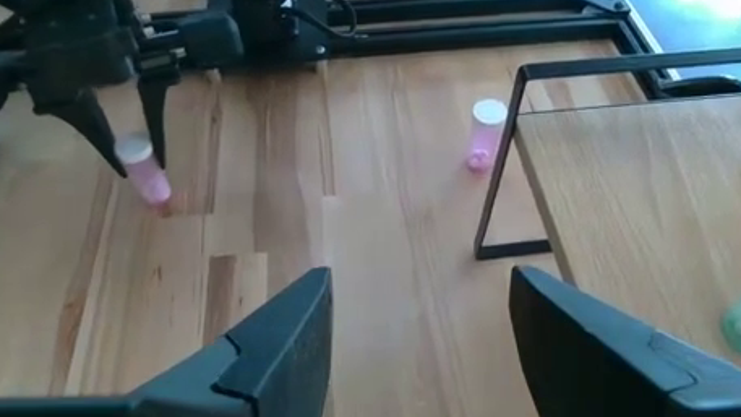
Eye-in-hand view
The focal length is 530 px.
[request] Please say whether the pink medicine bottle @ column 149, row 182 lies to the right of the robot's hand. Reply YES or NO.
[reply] NO
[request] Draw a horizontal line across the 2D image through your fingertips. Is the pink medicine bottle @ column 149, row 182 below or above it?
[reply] above
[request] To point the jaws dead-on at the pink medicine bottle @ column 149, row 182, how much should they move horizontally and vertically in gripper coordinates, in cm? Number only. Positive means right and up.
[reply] -19.0, -7.6
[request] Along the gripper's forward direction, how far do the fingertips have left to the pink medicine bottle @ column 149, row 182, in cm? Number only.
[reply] 28.8
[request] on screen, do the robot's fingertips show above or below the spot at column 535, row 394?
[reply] above
